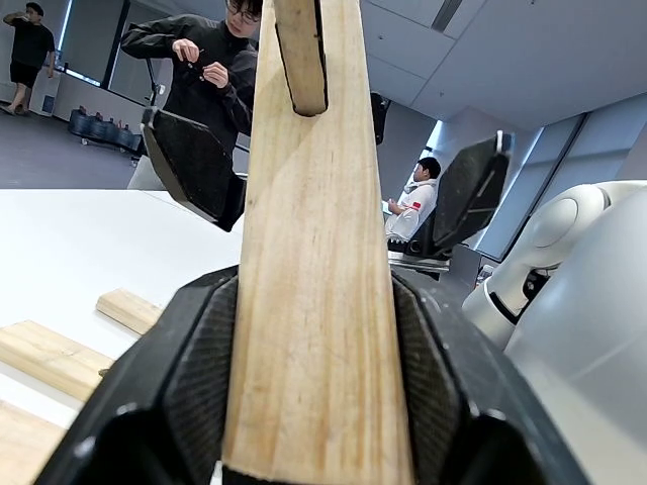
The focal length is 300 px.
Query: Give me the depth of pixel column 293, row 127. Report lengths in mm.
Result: It's 99 mm away.
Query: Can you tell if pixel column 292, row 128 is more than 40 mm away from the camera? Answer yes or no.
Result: Yes.
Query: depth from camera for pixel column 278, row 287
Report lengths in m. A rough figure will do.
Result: That's 0.08 m.
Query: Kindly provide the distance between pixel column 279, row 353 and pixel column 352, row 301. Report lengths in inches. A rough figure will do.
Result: Roughly 1 in in a straight line.
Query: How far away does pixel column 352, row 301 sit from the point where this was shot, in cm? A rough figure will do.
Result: It's roughly 8 cm from the lens.
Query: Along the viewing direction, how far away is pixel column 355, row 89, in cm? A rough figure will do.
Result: The depth is 12 cm.
